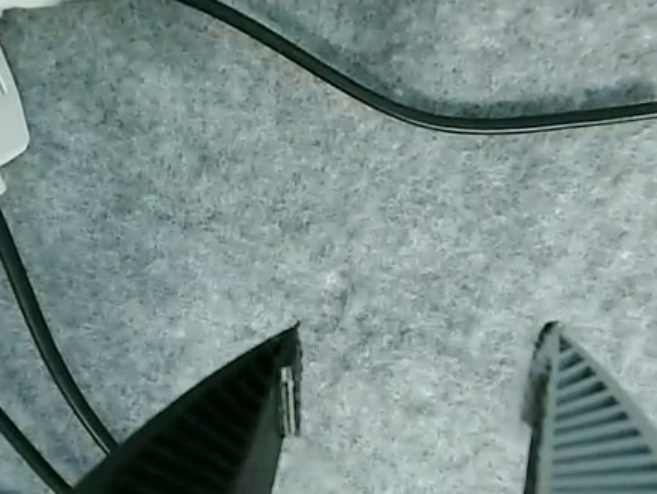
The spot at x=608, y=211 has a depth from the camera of 21 centimeters.
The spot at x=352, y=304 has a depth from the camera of 23 centimeters.
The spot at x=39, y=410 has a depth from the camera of 25 centimeters.
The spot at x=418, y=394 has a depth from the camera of 24 centimeters.
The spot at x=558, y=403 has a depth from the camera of 10 centimeters.
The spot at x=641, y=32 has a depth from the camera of 20 centimeters.
